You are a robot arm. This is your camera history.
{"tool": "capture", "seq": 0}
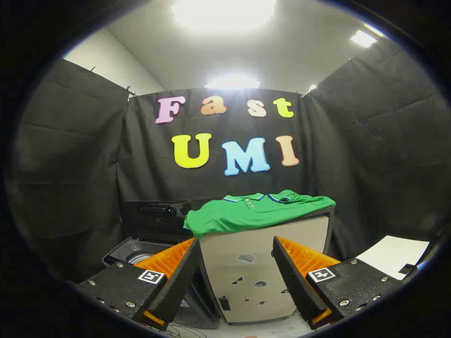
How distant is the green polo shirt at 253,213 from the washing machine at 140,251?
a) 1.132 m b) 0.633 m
b
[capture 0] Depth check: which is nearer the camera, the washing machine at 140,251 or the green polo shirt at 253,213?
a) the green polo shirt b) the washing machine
a
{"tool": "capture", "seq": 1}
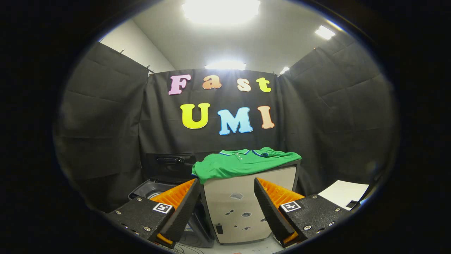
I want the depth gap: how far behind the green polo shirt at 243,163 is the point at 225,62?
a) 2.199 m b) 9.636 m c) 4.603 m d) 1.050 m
a
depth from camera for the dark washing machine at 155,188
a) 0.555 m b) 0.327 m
a
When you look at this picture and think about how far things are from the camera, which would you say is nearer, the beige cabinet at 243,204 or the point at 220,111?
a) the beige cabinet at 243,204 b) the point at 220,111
a
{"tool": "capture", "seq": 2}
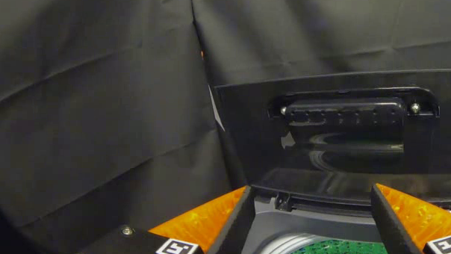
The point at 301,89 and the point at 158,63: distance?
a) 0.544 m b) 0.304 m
a
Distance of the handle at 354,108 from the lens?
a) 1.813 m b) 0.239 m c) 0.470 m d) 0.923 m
b
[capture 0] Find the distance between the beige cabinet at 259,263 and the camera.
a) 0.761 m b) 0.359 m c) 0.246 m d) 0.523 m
b
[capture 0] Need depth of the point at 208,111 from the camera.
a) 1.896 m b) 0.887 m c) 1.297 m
c
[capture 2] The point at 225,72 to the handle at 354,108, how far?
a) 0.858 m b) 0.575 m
b
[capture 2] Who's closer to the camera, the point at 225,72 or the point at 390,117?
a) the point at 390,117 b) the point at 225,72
a
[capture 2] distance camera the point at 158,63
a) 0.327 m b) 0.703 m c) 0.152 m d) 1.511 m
b
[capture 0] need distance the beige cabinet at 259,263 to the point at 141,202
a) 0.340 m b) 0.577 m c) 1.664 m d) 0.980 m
b
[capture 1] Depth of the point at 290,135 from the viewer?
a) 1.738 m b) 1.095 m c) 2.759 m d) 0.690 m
b
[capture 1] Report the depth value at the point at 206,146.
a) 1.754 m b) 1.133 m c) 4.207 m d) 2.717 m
b
